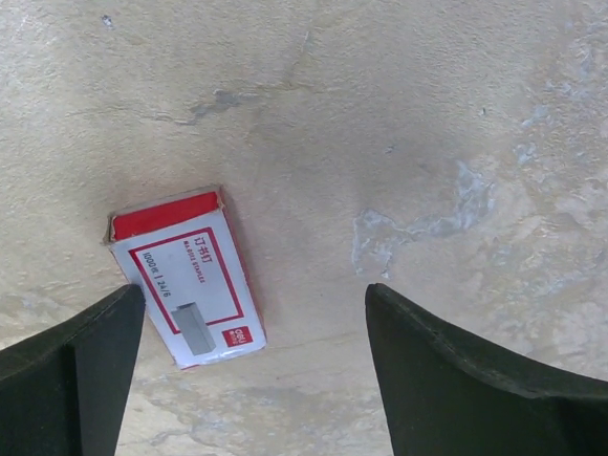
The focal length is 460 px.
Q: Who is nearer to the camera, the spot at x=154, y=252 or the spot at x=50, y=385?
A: The spot at x=50, y=385.
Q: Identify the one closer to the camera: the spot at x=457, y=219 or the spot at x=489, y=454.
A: The spot at x=489, y=454.
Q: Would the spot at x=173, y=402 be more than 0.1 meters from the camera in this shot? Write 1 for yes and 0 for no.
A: 1
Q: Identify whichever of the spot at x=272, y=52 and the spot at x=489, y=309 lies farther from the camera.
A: The spot at x=489, y=309.
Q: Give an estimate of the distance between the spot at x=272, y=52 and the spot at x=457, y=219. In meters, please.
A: 0.098 meters.
